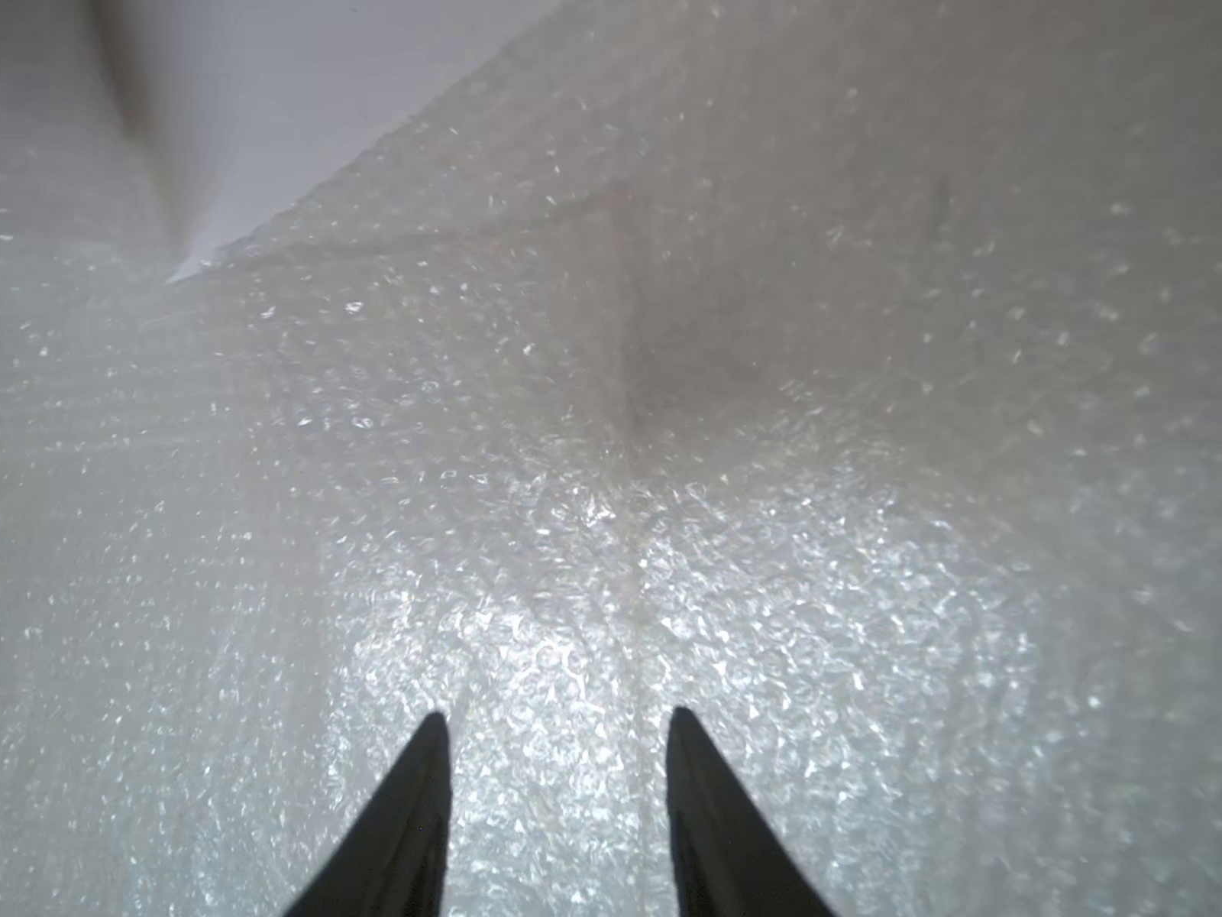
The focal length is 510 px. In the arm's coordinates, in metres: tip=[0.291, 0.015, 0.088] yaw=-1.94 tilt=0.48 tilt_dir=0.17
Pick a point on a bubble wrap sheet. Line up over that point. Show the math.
Bubble wrap sheet: at (739, 387)
Going straight down, the gripper lands at: (609, 605)
Gap right in the picture ~ 0.038 m
Gap up in the picture ~ 0.066 m
Picture right, in the arm's axes = (cos(yaw), sin(yaw)) = (cos(-1.94), sin(-1.94)) = (-0.361, -0.933)
Picture up, in the arm's axes = (-sin(yaw), cos(yaw)) = (0.933, -0.361)
Move = gap right * picture right + gap up * picture up = 0.038 * (-0.361, -0.933) + 0.066 * (0.933, -0.361) = (0.048, -0.059) m
Target = tip + move = (0.291, 0.015) + (0.048, -0.059) = (0.339, -0.044) m
Length of the move = sqrt(0.048**2 + (-0.059)**2) = 0.076 m
Lined up to begin with (within 0.02 m)? 0.076 >= 0.02, so no
